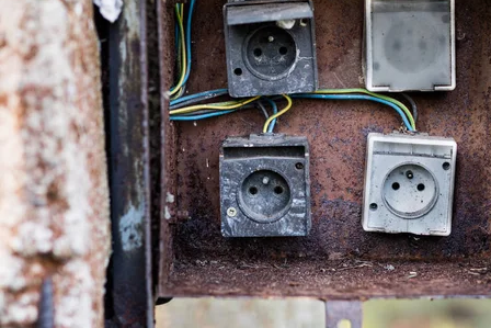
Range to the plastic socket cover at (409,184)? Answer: 0.835 metres
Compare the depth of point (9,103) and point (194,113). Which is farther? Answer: point (194,113)
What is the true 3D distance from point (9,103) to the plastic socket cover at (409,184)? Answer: 0.324 metres
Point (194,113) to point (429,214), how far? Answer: 0.200 metres
